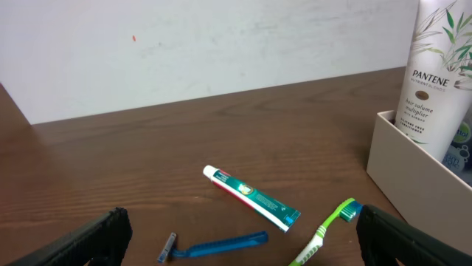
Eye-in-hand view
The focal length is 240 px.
Prompt: If this image loads line by line from the bottom up, which of the toothpaste tube or the white Pantene bottle near (436, 89) appears on screen first?
(A) the white Pantene bottle
(B) the toothpaste tube
Response: (B) the toothpaste tube

Prompt: To stop the toothpaste tube from being pushed sideways into the white Pantene bottle near (436, 89), which side of the toothpaste tube should a stopper go on, left or right, as the camera sees it?
(A) right
(B) left
Response: (A) right

Prompt: If you extend the line from the white Pantene bottle near (436, 89) through the toothpaste tube beyond the toothpaste tube, does it keep heading right or left horizontally?
(A) right
(B) left
Response: (B) left

